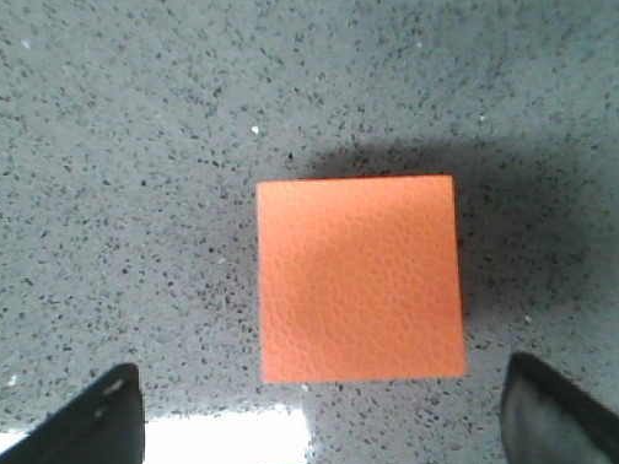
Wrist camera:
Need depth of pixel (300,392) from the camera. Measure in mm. 240 mm from the camera.
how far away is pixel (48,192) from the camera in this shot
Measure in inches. About 9.7 in from the camera.
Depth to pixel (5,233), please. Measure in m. It's 0.247 m away.
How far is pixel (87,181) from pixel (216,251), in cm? roughly 5.9 cm
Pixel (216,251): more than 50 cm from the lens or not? no
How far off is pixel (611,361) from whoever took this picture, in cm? Pixel (611,361) sits about 23.7 cm away.
